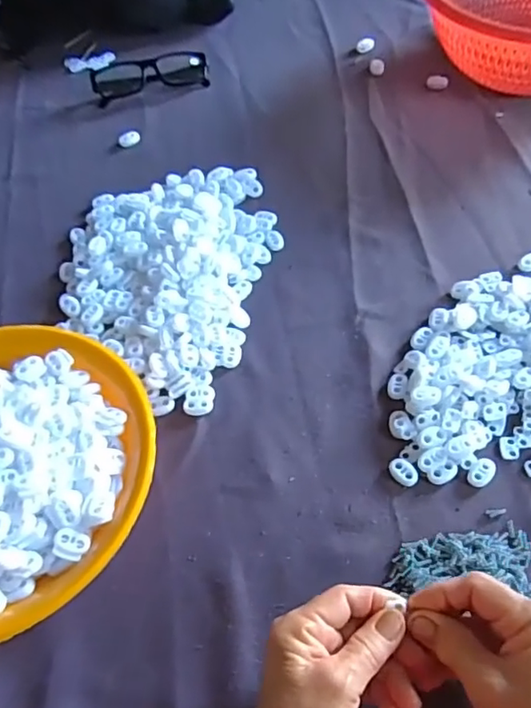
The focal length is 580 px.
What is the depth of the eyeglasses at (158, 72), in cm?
66.0
